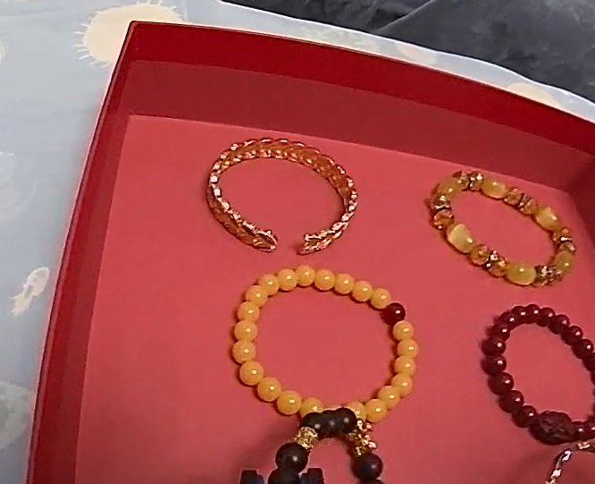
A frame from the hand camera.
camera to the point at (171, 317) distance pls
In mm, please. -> 177 mm or so.
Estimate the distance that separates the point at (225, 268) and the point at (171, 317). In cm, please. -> It's about 2.8 cm.
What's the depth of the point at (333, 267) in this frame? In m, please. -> I'd estimate 0.209 m.
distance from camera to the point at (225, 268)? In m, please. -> About 0.195 m.
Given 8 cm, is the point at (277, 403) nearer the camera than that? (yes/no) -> No
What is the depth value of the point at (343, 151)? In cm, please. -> The depth is 25.4 cm.
